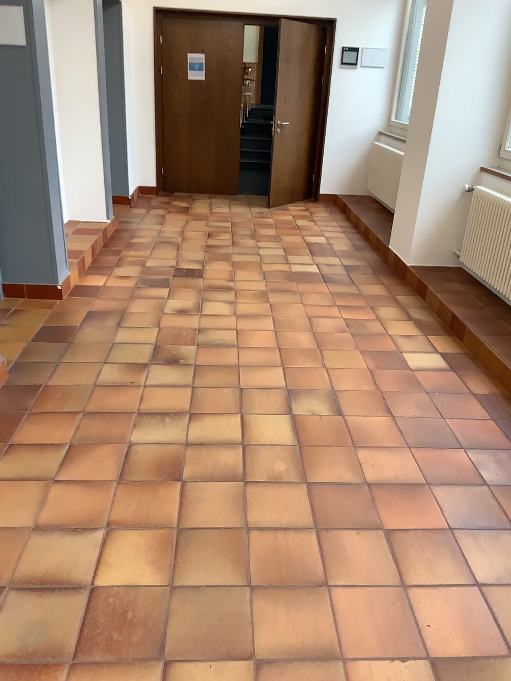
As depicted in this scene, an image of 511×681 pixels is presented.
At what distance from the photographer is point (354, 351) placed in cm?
344

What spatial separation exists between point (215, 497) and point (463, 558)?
2.97 feet

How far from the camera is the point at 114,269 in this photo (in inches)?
181

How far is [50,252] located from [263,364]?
1.75 metres

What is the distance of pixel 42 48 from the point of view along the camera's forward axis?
3436mm

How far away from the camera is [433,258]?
4.70 m

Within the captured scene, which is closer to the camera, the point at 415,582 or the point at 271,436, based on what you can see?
the point at 415,582

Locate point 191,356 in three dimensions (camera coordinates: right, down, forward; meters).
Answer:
(-0.36, 0.13, 3.25)

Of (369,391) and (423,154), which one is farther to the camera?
(423,154)

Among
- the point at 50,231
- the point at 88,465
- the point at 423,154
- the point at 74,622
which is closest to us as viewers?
the point at 74,622

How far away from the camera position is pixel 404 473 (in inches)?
93.5

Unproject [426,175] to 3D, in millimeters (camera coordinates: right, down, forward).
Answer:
(1346, -1237, 4449)

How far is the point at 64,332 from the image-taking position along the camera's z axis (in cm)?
344

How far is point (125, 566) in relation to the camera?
1837 mm

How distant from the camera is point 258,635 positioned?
1638mm

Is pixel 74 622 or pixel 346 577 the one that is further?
pixel 346 577

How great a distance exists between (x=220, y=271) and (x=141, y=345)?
151 centimetres

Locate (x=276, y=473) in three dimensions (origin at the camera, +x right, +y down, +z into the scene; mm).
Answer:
(92, 576, 2324)

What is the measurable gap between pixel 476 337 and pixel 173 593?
2522mm

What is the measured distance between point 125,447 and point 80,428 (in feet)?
0.86

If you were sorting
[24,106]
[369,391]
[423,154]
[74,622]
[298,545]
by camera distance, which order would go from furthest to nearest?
[423,154]
[24,106]
[369,391]
[298,545]
[74,622]

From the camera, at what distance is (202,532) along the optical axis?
2.00 meters

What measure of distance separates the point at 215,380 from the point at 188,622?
1.48 m
